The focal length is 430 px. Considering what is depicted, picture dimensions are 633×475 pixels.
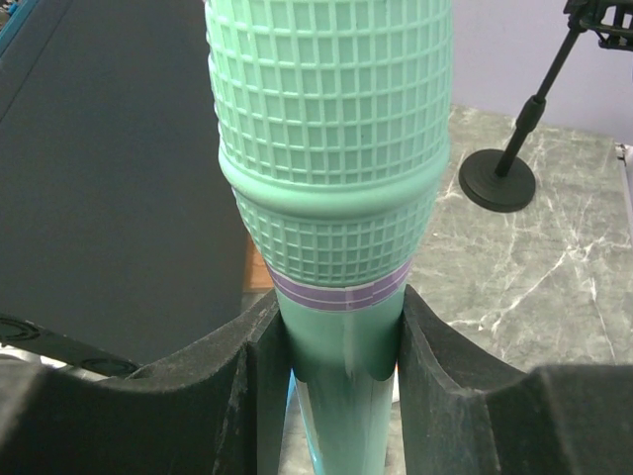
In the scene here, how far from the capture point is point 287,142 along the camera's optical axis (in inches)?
2.76

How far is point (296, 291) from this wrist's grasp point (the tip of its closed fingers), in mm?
53

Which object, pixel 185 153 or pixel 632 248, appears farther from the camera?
pixel 632 248

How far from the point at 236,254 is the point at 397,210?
17.30 inches

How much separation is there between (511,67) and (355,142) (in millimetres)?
666

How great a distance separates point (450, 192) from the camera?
59.1 centimetres

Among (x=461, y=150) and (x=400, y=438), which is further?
(x=461, y=150)

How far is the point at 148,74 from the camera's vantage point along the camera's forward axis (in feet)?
1.308

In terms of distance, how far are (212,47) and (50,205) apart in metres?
0.278

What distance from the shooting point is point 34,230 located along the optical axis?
0.943ft

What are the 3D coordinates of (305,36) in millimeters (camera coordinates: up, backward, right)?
(28, -61, -1)

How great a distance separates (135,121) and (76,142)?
6.5cm

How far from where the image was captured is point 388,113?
6.8cm

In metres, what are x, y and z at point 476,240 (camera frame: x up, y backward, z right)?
(-0.005, -0.546, 0.210)

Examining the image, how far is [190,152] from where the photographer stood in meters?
0.441

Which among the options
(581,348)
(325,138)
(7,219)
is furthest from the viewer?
(581,348)

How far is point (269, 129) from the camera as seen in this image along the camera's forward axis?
0.070 metres

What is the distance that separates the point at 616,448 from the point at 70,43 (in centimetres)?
39.1

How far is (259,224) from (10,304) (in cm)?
25.0

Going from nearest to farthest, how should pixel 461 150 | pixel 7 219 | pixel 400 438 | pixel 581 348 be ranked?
pixel 7 219 < pixel 400 438 < pixel 581 348 < pixel 461 150

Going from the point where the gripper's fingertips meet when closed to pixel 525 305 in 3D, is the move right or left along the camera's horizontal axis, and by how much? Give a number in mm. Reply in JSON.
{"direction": "right", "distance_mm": 243}

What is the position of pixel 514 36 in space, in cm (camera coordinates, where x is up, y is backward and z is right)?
(28.8, -58.2, 28.3)

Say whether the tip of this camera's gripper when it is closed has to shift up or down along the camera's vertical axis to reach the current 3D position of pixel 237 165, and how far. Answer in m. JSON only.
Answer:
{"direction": "up", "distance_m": 0.031}

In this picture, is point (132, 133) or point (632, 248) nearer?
point (132, 133)

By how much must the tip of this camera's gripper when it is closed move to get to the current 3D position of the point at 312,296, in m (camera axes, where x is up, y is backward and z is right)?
(0.005, 0.052, -0.011)

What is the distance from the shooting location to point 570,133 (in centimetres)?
65.6

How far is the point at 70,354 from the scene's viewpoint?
1.042 ft
